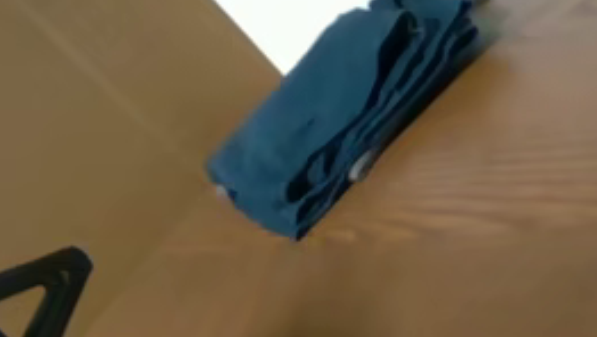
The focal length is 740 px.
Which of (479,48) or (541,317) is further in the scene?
(479,48)

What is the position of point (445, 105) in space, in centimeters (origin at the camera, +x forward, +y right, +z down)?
(65.8, 13.0, -5.4)

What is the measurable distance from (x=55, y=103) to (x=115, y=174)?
0.122 metres

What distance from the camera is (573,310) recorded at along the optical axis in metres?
0.352

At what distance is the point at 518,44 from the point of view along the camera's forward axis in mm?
641

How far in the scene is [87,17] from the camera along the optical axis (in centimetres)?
103.7

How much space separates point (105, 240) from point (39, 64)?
25.1cm

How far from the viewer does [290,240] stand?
0.692 metres

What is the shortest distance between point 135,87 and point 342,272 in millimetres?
591

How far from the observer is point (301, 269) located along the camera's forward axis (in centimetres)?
62.2

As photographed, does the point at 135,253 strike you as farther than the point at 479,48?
Yes

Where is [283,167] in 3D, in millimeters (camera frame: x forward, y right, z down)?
(736, -14, 0)

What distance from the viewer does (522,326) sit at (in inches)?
14.54

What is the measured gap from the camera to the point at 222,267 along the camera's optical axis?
777 mm

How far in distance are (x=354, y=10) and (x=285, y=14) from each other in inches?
8.04

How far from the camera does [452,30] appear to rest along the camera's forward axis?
67.1 cm

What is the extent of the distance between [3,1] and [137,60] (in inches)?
7.45

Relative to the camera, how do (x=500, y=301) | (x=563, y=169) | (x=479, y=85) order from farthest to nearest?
1. (x=479, y=85)
2. (x=563, y=169)
3. (x=500, y=301)

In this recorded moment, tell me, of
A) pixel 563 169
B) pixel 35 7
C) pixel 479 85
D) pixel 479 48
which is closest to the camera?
pixel 563 169

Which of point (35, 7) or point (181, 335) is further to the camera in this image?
point (35, 7)

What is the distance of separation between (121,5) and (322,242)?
58.4cm

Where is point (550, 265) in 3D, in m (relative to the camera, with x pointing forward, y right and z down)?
(0.390, 0.134, 0.052)

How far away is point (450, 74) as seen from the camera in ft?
2.285
